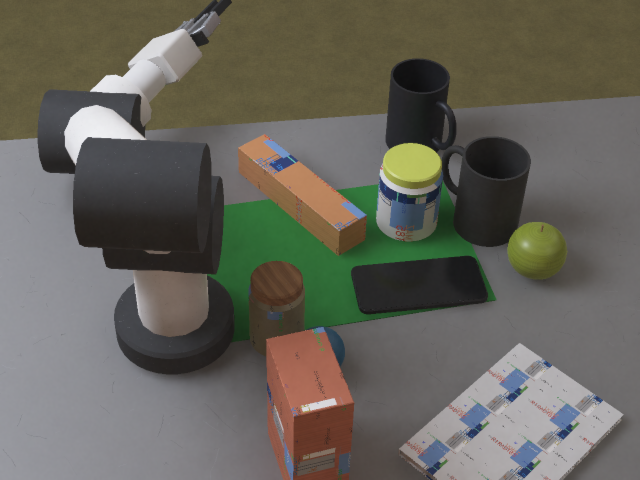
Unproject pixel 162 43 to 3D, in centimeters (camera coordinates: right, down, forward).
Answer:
(-20.6, -25.7, 148.4)

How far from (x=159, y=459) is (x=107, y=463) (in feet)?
0.176

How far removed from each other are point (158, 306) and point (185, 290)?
3.7cm

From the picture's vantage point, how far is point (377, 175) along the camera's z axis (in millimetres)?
1509

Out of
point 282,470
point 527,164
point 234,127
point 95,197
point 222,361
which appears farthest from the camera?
point 234,127

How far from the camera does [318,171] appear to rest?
4.961ft

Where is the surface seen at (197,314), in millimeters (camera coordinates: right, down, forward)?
(-135, 82, 1249)

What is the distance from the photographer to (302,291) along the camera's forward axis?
1.238 meters

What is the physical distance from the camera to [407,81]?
153.3 cm

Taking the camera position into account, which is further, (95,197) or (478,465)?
(478,465)

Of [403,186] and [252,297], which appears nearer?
[252,297]

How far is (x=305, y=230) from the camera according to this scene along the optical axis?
4.690 ft

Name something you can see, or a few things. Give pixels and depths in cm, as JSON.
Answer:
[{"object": "jar", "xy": [275, 302], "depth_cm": 121.2}, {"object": "mug", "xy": [419, 108], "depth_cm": 147.4}]

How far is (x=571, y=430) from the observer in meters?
1.208

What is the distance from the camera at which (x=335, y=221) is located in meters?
1.378

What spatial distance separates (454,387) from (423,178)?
0.832 feet

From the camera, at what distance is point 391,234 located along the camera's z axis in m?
1.411

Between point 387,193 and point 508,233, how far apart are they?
16.4 centimetres
